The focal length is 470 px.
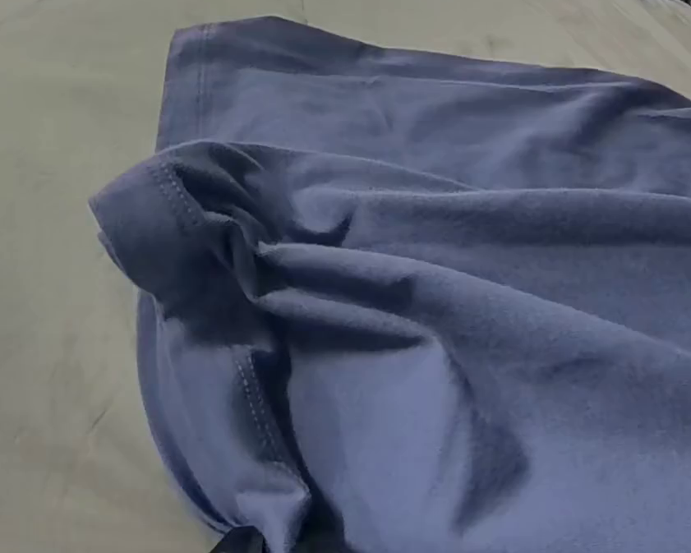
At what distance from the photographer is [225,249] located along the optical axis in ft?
0.41

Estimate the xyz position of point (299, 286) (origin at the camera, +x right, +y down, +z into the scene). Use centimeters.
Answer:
(-1.3, 0.3, 13.2)

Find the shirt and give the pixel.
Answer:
[561,316]

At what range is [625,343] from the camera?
11.8 cm

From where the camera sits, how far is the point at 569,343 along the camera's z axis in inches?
4.70

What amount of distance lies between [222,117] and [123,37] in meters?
0.14

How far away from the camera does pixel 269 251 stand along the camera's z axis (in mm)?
133

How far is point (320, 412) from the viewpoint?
11.3 centimetres

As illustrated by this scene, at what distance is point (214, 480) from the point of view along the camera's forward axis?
3.86 inches

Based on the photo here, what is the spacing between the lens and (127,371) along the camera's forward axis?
0.12 meters

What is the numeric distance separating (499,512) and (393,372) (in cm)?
4.4

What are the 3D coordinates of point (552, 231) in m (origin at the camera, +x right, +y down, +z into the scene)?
(0.072, -0.017, 0.154)

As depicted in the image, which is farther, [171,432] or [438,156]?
[438,156]

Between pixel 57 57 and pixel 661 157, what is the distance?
350 millimetres

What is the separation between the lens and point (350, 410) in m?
0.11

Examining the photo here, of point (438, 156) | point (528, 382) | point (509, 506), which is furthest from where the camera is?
point (438, 156)

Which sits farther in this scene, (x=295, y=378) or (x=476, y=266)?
(x=476, y=266)

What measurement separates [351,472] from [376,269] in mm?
55
